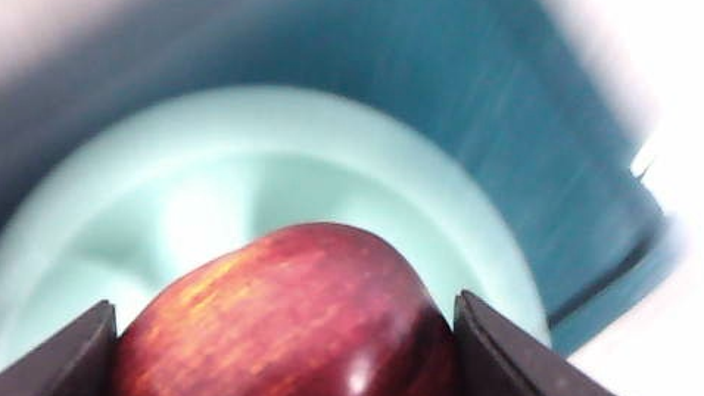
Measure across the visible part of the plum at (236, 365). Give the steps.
True size ≈ 5.5 cm
Edge pixels: (115, 365), (458, 365)
Apparent size = 458 - 115 = 343 px
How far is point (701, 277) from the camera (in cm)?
21.4
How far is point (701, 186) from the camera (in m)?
0.21
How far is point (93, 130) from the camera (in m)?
0.20
